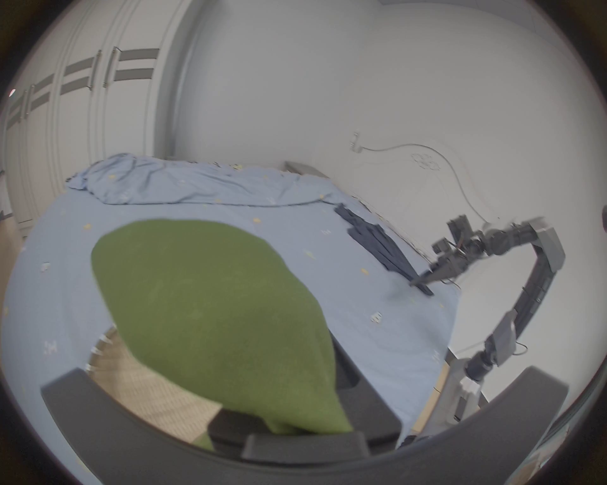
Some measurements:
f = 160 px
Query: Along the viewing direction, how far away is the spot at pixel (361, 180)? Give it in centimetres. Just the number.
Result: 133
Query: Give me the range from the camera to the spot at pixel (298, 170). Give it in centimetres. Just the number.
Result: 153
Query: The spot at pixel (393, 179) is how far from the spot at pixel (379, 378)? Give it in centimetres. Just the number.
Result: 125
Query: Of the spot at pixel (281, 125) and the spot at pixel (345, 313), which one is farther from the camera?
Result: spot at pixel (281, 125)
